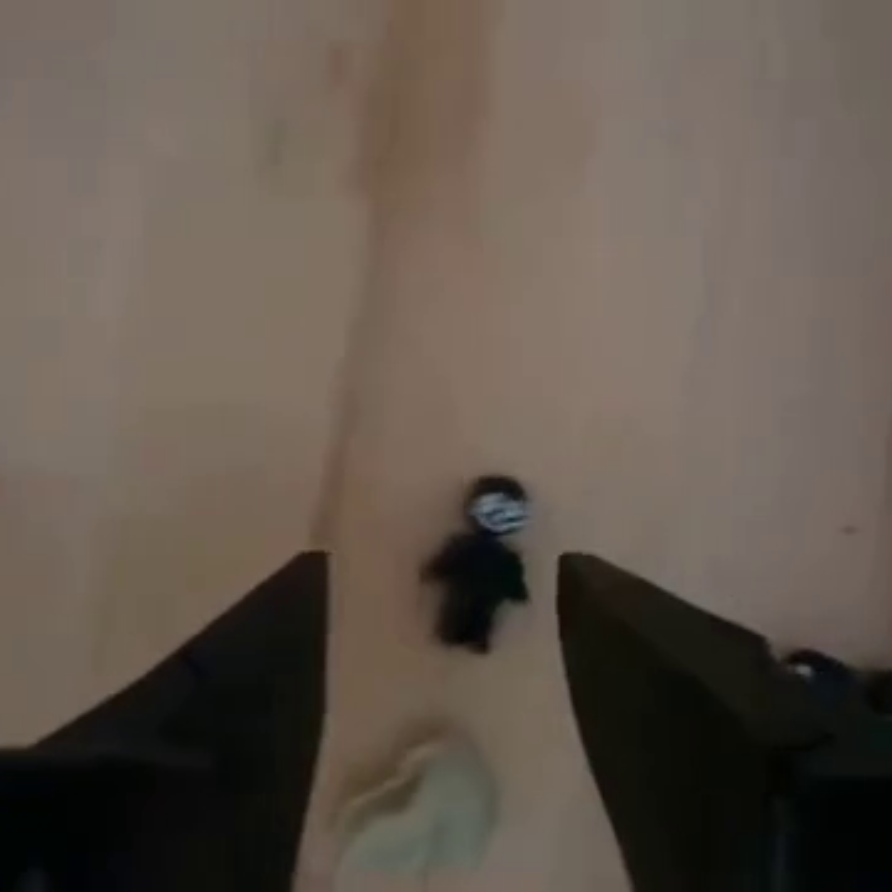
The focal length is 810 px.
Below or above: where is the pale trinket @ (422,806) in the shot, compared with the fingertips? below
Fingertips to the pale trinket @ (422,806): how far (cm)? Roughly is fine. roughly 7 cm
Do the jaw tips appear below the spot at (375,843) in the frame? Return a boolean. false
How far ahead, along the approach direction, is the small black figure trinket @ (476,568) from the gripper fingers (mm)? roughly 44 mm
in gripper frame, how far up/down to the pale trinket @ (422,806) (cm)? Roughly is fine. 7 cm down
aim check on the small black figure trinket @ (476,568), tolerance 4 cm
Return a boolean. true
